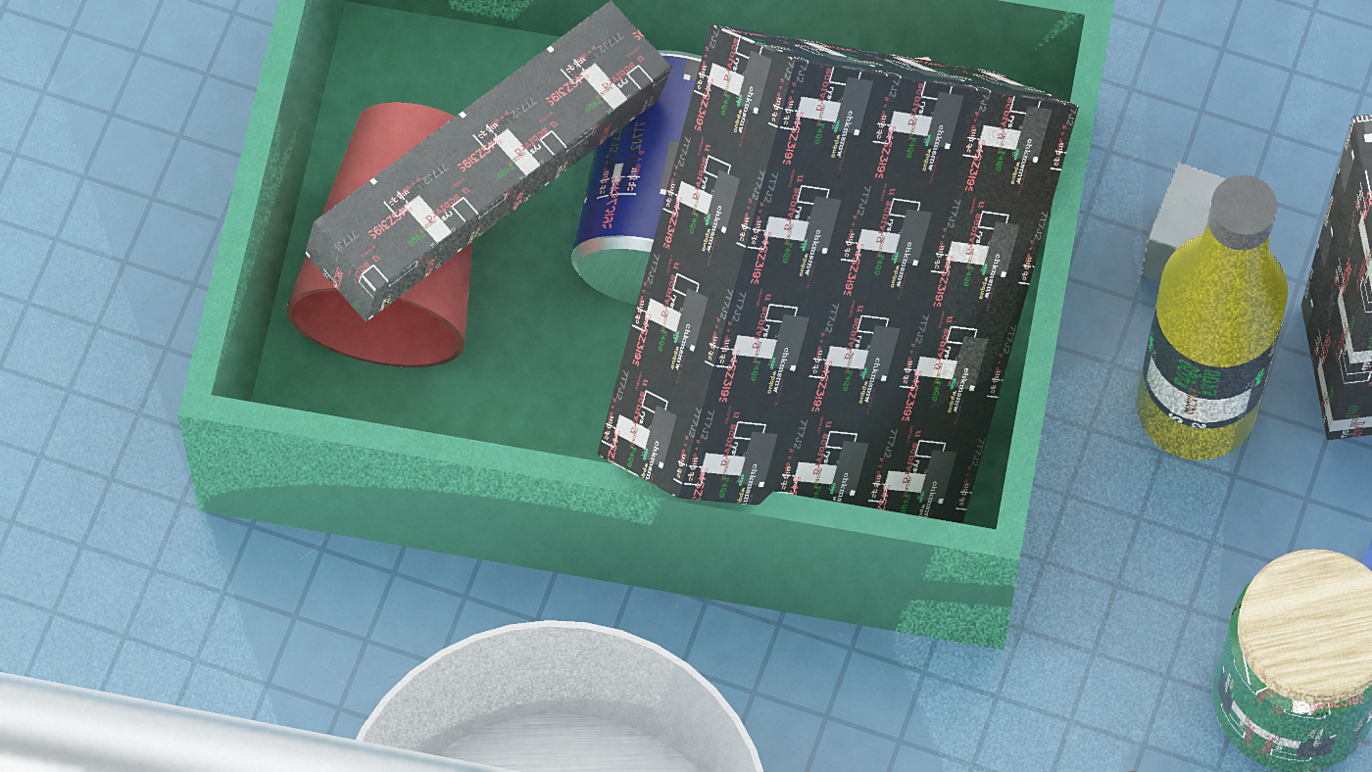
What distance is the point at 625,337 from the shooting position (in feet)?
8.487

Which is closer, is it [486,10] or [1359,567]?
[1359,567]

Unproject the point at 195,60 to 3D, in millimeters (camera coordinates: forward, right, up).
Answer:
(2651, -250, 166)

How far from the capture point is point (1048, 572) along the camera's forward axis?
8.337 ft

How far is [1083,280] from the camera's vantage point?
260.3 cm

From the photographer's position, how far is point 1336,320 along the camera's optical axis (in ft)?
8.218

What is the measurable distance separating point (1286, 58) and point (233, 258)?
56.1 cm

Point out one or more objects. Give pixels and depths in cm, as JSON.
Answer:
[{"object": "bottle", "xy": [1215, 327], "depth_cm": 242.9}]

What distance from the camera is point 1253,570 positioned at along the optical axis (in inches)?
100.07

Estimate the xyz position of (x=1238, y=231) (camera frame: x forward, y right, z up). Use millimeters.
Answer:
(2359, 250, 70)

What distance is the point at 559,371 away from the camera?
101.55 inches

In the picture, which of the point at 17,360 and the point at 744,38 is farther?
the point at 17,360

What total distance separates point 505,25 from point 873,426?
337mm

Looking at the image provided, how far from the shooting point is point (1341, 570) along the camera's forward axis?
242.6cm

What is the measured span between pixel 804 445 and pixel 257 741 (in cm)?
57.9

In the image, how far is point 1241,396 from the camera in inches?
98.39

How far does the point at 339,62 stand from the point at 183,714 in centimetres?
77.7
